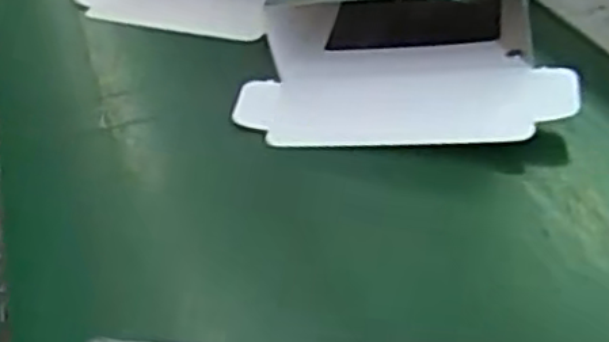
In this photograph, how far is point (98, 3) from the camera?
0.70 metres

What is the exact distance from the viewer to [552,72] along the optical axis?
20.61 inches

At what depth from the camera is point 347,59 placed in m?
0.59

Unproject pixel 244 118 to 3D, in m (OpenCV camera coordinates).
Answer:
(-0.037, -0.032, 0.542)

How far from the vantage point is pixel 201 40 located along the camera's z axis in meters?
0.66

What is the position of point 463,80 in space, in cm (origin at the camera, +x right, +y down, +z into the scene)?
(9.6, -5.4, 53.5)

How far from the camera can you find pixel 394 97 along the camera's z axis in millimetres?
530

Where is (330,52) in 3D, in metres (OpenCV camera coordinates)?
(0.017, -0.081, 0.599)

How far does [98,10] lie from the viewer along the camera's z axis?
27.13 inches

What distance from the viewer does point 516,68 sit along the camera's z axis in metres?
0.54

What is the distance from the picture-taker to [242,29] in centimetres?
64.1

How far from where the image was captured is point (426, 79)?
544 mm
